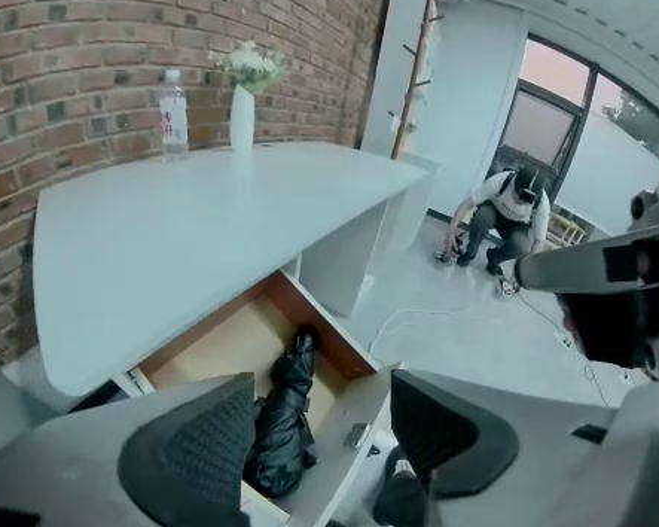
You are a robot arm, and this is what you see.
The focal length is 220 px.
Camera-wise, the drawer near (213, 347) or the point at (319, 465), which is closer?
point at (319, 465)
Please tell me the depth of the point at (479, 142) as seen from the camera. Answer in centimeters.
211.0
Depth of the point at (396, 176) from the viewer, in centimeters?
65.6
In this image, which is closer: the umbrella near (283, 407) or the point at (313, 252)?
umbrella near (283, 407)
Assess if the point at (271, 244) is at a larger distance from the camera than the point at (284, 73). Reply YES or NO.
NO
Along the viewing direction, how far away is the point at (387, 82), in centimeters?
125.9
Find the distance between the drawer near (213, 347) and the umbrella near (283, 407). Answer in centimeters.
15.5
